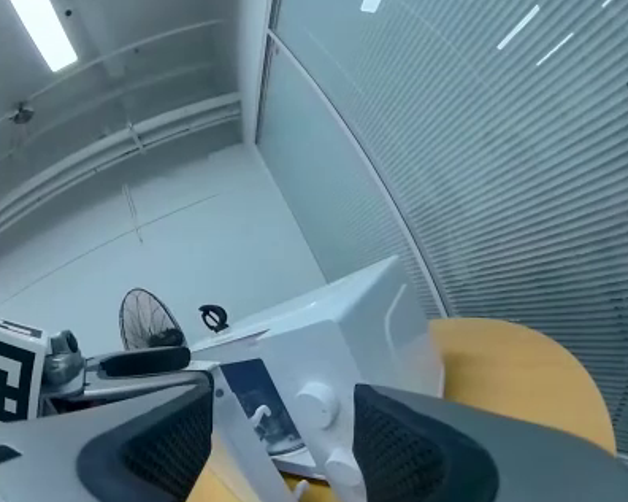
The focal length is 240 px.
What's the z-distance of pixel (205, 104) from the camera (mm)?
The depth is 1766 millimetres.

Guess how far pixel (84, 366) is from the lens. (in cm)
About 13.0 centimetres.

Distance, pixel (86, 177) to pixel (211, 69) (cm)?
Around 170.5 centimetres.

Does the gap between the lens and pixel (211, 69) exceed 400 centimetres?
No

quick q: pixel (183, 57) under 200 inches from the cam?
Yes

